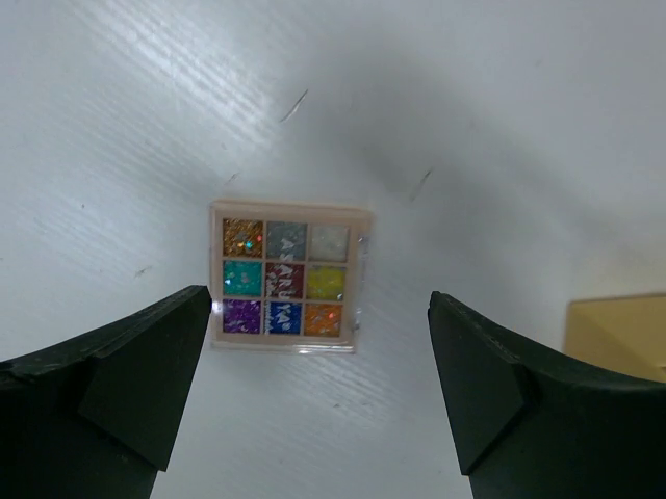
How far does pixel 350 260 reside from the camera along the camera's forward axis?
195 mm

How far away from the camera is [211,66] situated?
0.168 m

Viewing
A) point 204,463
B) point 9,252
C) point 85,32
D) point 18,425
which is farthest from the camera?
point 204,463

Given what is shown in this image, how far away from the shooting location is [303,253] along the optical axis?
0.192m

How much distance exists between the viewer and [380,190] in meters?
0.188

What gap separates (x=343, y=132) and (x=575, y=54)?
10.8 centimetres

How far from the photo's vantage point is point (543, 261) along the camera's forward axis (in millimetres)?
206

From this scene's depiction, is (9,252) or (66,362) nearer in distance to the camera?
(66,362)

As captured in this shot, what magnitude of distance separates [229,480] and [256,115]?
20.0 centimetres

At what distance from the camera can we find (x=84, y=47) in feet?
0.533

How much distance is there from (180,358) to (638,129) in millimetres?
220

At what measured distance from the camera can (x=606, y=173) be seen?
0.194m

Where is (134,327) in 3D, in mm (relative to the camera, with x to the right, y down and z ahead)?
(-49, 19, 101)

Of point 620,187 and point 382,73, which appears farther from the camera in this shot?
point 620,187

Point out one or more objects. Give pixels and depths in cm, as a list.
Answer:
- sq palette (288,277): 19.4 cm
- worktop (501,125): 18.4 cm

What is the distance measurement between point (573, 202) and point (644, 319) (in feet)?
0.207

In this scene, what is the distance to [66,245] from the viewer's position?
0.185 meters

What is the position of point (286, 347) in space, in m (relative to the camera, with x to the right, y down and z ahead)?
(-0.024, 0.048, 0.209)
